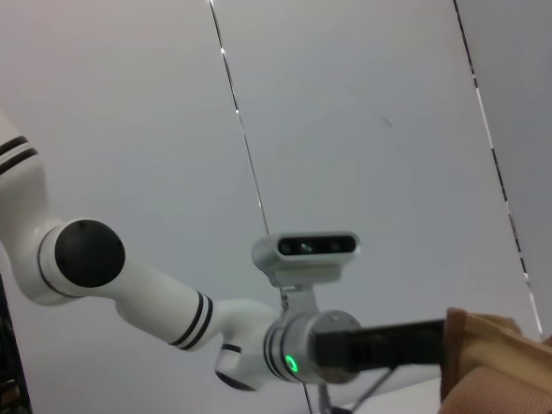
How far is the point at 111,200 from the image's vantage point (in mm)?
856

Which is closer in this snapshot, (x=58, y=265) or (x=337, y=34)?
(x=58, y=265)

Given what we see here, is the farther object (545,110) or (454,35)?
(454,35)

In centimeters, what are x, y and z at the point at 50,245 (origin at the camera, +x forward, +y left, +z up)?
(50.2, 19.8, -3.4)

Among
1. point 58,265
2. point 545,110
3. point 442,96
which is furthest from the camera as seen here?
point 442,96

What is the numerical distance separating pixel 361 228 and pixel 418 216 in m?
0.10

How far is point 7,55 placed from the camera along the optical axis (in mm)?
842

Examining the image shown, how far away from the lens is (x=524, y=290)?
3.126 feet

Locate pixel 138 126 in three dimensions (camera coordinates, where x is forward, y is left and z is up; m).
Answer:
(0.867, 0.209, 0.123)

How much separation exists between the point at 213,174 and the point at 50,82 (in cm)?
27.4

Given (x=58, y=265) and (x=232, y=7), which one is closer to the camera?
(x=58, y=265)

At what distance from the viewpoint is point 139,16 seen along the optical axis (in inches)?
34.44

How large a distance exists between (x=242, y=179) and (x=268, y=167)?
4.5 centimetres

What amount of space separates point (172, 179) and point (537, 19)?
571mm

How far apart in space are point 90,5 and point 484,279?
761 mm

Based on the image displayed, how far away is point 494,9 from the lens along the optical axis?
2.863 feet

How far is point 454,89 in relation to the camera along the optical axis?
95.1 cm

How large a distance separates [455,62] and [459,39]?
3.9 cm

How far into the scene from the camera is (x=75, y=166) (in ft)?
2.79

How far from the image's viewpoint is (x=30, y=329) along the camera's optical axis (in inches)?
32.58

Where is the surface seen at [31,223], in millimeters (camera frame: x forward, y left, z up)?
(516, 220, -15)

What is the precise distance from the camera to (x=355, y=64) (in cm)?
92.8

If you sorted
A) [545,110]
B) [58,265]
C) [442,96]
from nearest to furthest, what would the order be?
[58,265] < [545,110] < [442,96]
